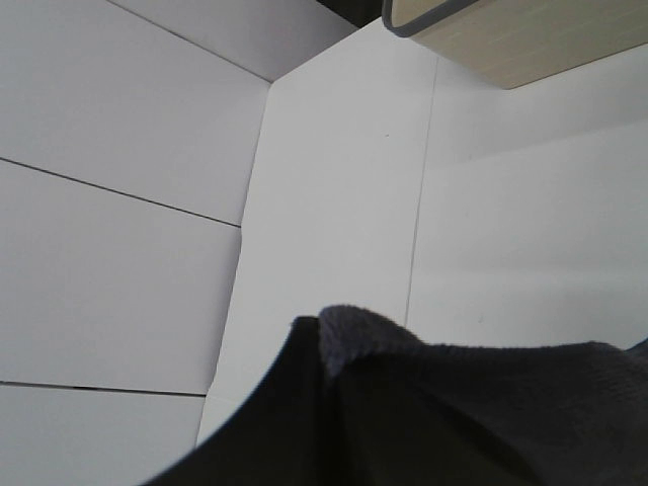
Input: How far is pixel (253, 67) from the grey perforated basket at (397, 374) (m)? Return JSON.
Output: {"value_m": null}
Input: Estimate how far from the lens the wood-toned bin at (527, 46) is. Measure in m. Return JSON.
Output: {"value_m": 0.585}
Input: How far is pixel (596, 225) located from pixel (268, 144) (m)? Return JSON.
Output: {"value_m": 0.853}
